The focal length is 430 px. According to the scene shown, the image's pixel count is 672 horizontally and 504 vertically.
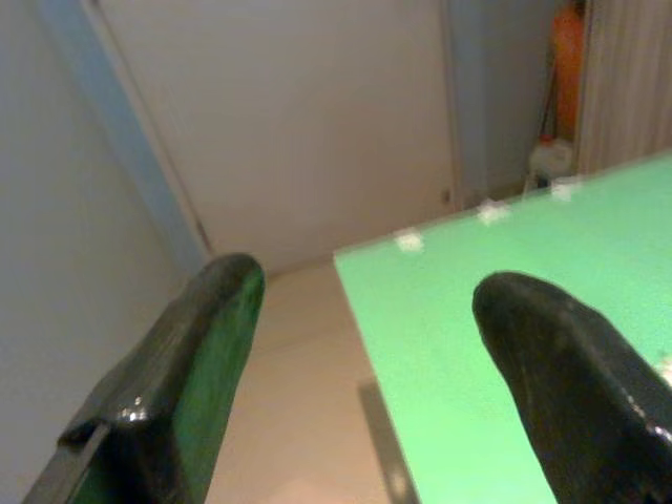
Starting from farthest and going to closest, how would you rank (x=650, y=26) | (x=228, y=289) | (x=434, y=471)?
(x=650, y=26), (x=434, y=471), (x=228, y=289)

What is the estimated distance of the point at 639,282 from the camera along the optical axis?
0.45 m

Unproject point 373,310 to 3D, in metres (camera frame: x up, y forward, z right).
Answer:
(-0.070, 0.524, 0.045)

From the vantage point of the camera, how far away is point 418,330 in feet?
1.55

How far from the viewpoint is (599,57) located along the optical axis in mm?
933

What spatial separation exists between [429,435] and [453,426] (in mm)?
21

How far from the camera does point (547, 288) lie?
8.2 cm

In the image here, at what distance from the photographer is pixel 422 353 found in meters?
0.44

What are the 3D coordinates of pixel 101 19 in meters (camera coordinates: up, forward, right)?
(0.562, 0.995, -0.563)

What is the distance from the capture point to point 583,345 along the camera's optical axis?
2.60 inches

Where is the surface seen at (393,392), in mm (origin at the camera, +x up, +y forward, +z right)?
(-135, 413, 55)

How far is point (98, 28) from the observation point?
1004mm

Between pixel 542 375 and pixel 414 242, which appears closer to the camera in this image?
pixel 542 375

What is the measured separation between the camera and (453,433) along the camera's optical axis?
0.36 meters

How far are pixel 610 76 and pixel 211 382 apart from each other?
3.721 feet

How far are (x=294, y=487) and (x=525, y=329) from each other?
0.92m

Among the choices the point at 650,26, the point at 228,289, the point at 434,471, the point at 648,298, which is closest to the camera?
the point at 228,289

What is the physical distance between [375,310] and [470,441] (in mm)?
204

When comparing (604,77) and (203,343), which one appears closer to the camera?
(203,343)

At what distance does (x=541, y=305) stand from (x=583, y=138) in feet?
3.84

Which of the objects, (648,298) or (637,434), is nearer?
(637,434)

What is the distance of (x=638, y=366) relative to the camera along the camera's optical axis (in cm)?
6.2

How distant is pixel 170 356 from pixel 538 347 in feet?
0.21
